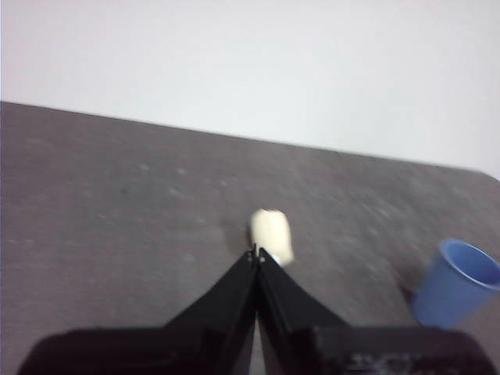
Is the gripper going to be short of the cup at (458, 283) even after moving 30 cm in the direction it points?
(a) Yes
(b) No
(b) No
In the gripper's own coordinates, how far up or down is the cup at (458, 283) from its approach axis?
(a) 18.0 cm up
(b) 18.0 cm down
(b) 18.0 cm down
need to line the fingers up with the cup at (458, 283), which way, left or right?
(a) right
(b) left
(a) right
